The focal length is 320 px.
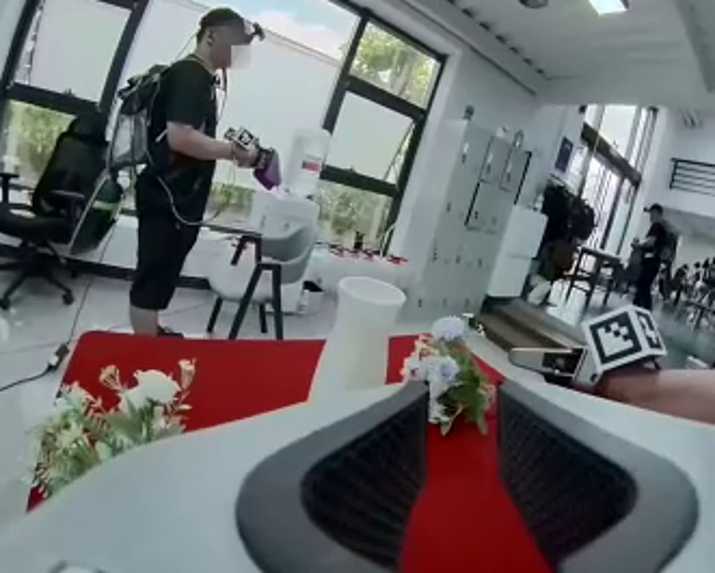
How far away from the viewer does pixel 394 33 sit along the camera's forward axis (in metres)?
2.530

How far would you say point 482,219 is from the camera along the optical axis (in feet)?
9.417

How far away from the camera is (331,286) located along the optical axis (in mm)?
2810

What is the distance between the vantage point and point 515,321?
122.36 inches

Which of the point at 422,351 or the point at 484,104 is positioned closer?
the point at 422,351

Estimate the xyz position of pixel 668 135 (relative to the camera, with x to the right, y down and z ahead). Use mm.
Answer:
(4281, -2055, 2861)

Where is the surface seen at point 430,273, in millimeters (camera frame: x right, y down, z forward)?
(644, -108, 2902)

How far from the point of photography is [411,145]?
3101mm

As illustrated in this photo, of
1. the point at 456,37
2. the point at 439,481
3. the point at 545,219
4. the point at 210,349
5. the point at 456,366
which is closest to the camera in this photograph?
the point at 439,481

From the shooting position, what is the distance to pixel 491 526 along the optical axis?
35.8 cm

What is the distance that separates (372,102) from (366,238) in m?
1.381

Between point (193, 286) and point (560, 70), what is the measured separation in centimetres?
412.3

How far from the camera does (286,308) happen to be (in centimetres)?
255.7

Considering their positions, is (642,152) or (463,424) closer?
(463,424)

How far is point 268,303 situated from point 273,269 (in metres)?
0.216

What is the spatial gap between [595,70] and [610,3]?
1737 mm

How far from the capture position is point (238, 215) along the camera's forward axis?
117.50 inches

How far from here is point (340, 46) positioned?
8.236 ft

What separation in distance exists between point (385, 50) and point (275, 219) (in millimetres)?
1914

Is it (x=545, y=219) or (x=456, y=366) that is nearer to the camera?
(x=456, y=366)

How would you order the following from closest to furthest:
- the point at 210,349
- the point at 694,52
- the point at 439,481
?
the point at 439,481 < the point at 210,349 < the point at 694,52

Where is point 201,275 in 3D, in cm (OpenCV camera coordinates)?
(-121.7, -5.6, 264.6)

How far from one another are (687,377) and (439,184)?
8.746 ft
